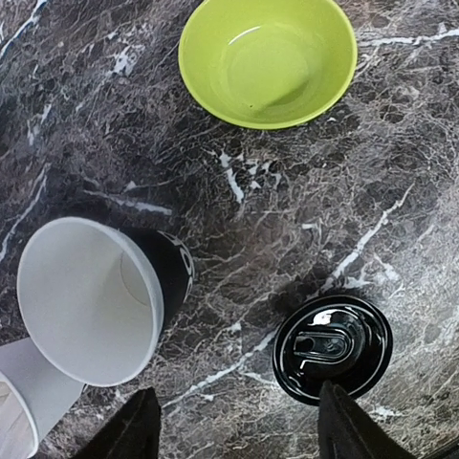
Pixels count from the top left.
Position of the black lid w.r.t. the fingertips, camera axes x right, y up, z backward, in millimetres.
(76, -27, -135)

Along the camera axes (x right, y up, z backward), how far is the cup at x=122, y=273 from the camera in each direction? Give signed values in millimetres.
(-89, -35, -259)

